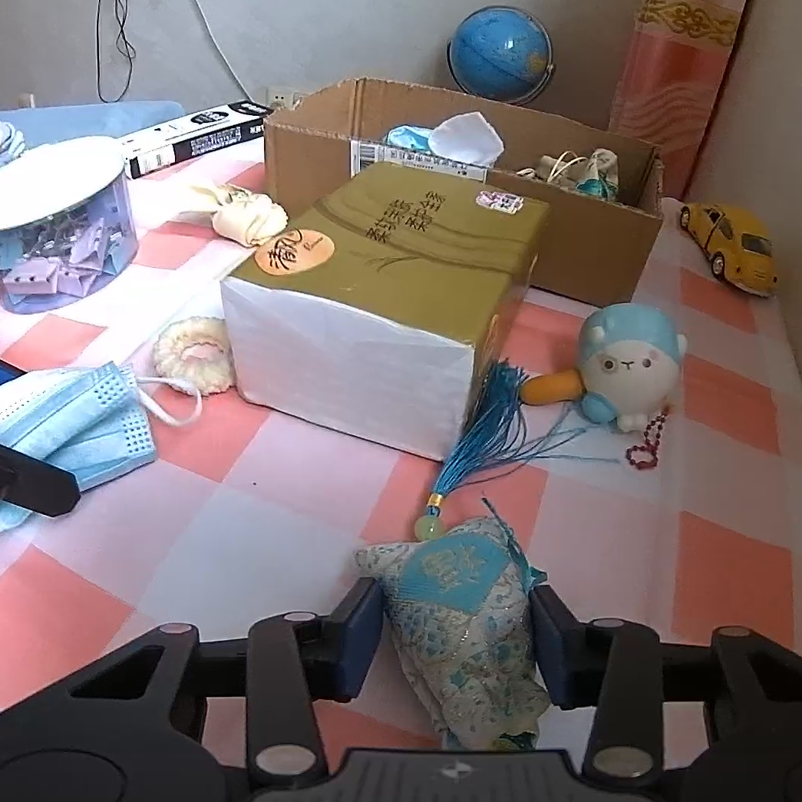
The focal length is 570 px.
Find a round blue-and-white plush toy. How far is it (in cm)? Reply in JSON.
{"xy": [631, 350], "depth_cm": 21.9}
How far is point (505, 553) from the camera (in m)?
0.137
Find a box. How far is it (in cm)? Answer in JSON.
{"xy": [371, 318], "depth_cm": 17.6}
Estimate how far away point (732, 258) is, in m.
0.349
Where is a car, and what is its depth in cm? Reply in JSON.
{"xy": [734, 239], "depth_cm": 34.7}
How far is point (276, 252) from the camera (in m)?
0.192
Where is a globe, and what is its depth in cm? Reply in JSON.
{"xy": [499, 52], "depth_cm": 86.1}
